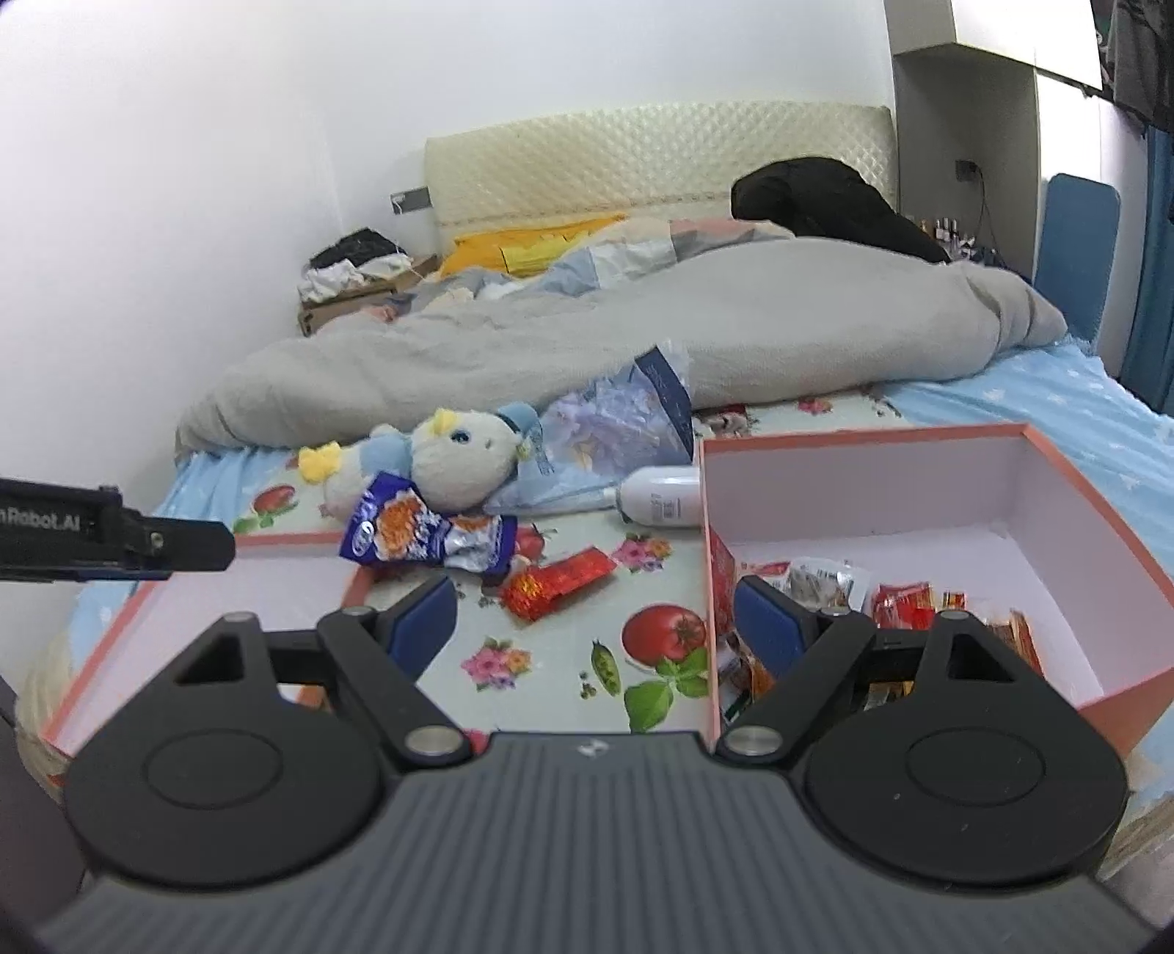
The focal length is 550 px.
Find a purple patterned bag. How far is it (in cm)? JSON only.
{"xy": [608, 425], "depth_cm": 59.1}
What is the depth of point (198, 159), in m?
1.153
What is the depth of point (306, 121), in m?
1.712
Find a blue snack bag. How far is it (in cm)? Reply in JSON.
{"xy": [417, 539], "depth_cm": 51.4}
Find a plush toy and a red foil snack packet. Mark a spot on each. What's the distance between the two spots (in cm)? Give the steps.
Plush toy: at (434, 461), depth ≈ 56.4 cm
Red foil snack packet: at (557, 583), depth ≈ 47.7 cm
Offset across the image ≈ 17.4 cm
Depth offset = 56.4 - 47.7 = 8.7 cm
Distance = √(offset across the image² + depth offset²) = √(17.4² + 8.7²) = 19.5 cm
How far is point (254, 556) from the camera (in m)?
0.560
